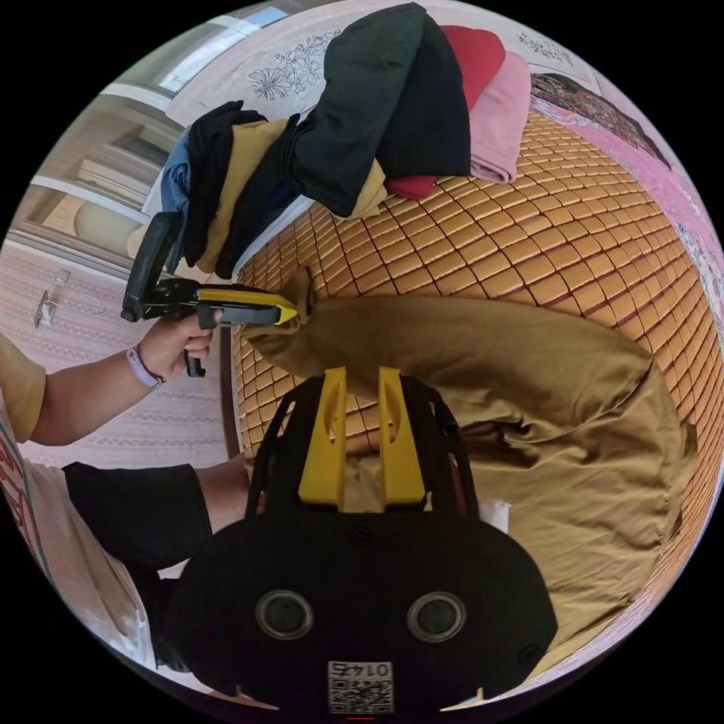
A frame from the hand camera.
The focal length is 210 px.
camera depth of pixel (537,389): 12.8 centimeters.
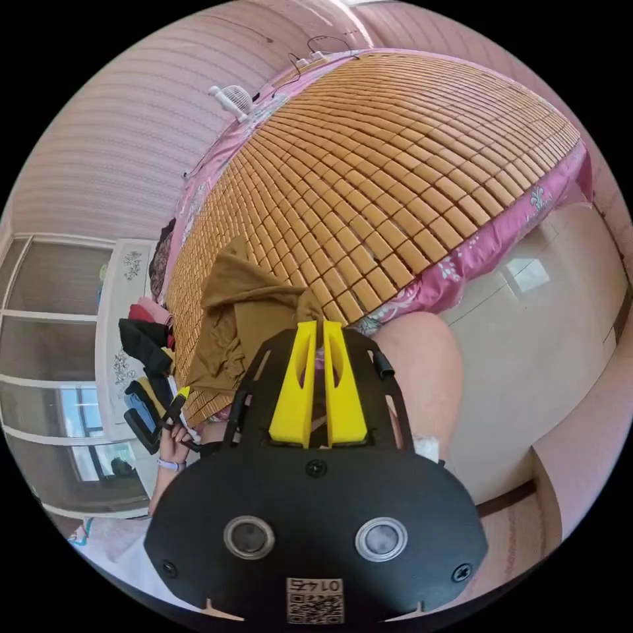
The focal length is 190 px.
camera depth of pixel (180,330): 63.2 centimeters.
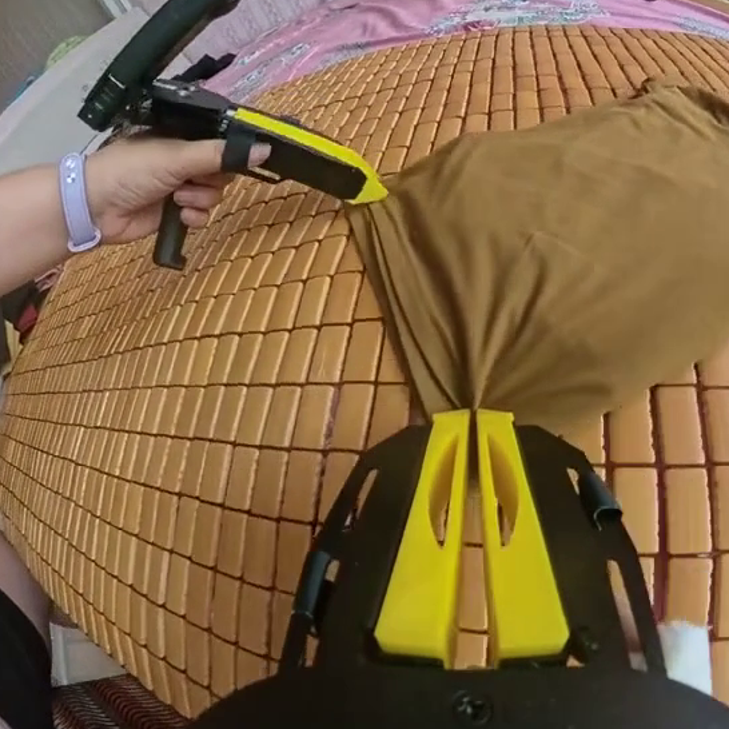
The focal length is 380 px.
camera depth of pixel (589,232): 20.2 centimeters.
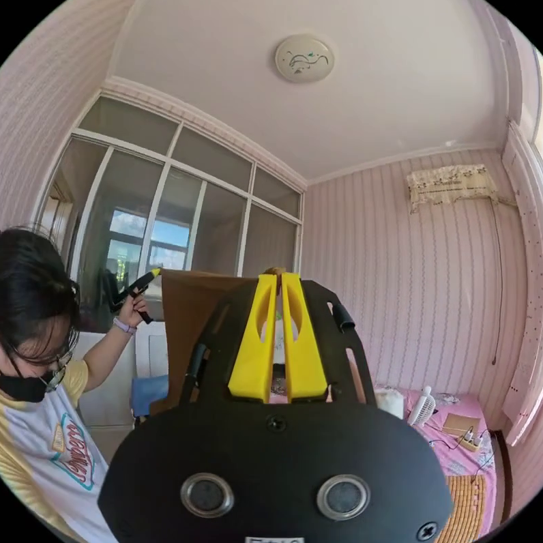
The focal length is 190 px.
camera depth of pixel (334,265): 245.2 centimeters.
